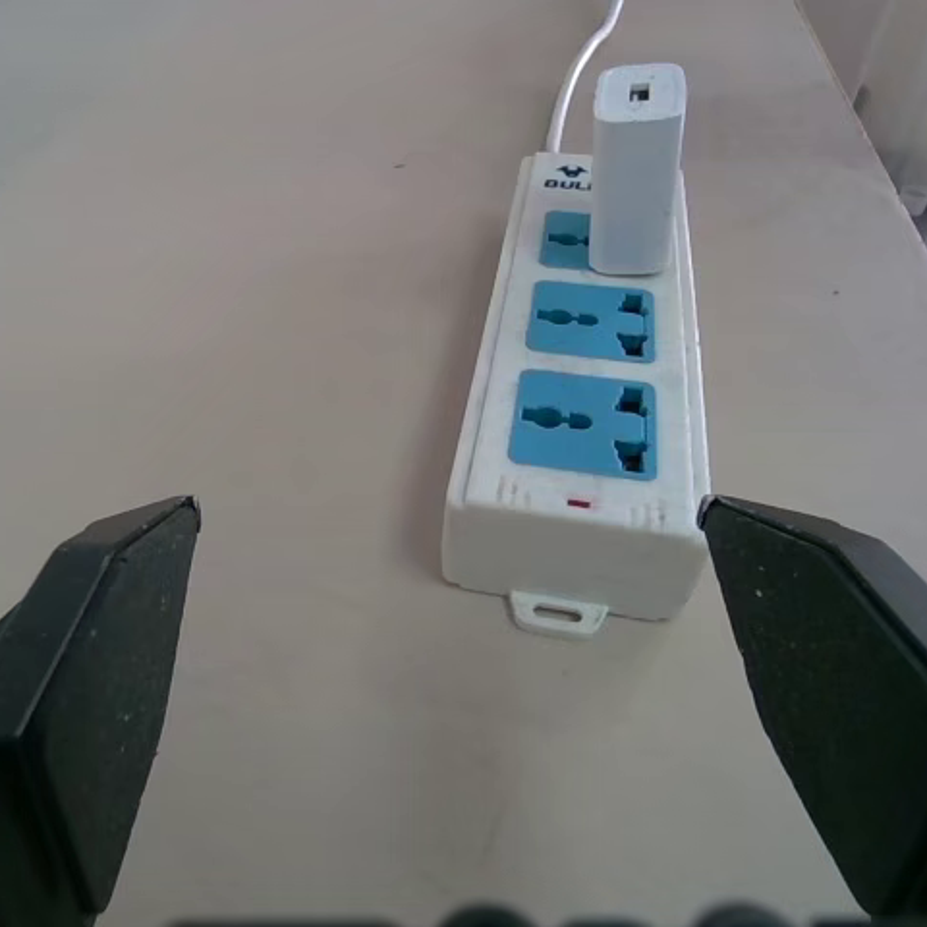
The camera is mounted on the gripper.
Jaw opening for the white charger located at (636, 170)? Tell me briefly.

Side to side, the width of the white charger located at (636, 170) is about 0.8 inches.

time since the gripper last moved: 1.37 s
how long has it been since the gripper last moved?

it's been 1.37 s since the gripper last moved.

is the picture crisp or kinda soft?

a bit soft

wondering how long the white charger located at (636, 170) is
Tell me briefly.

The real-world length of the white charger located at (636, 170) comes to approximately 2.1 inches.

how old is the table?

can't tell from the photo

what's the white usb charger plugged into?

it's plugged into the white power strip with blue sockets.

